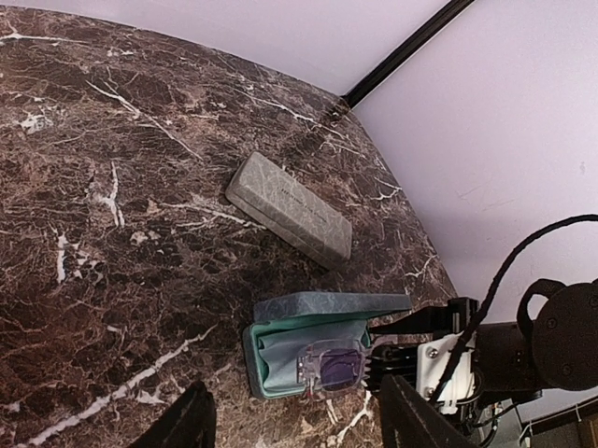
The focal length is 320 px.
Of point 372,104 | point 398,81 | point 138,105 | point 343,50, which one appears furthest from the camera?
point 372,104

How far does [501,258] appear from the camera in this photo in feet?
2.003

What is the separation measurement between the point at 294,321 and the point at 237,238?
0.106 m

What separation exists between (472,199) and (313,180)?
1.400 ft

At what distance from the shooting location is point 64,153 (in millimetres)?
236

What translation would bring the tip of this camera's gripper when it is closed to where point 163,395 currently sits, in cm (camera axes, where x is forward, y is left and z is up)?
(10.3, 9.4, -6.8)

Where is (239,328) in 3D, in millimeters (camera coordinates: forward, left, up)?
(269, 45, -90)

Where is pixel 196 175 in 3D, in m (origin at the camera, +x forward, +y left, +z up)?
(0.331, 0.101, 0.053)

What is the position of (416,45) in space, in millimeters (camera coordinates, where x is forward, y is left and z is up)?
(711, -330, 475)

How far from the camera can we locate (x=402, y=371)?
169mm

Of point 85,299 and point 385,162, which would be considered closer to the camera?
point 85,299

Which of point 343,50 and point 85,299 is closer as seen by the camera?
point 85,299

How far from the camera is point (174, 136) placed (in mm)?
337

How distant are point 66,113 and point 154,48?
0.211 m

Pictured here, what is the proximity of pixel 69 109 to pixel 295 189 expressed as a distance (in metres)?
0.268

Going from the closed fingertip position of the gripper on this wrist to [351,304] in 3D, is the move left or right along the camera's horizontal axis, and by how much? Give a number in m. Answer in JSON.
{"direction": "right", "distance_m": 0.046}

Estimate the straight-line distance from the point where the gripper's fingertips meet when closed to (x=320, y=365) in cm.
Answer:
13.1

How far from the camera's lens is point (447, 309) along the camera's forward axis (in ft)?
0.752

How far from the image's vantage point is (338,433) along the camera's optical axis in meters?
0.267

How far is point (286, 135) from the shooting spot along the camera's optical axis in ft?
1.635

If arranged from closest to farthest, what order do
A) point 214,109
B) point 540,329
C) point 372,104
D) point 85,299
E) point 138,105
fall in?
point 540,329 < point 85,299 < point 138,105 < point 214,109 < point 372,104

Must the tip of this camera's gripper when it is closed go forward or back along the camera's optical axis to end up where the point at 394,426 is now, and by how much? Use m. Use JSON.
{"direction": "back", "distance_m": 0.029}

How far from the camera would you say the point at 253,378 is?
0.238 m

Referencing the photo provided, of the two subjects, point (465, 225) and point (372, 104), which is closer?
point (465, 225)

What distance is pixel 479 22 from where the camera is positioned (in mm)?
598

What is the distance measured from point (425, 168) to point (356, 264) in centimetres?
44.1

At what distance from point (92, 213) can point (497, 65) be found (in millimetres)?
830
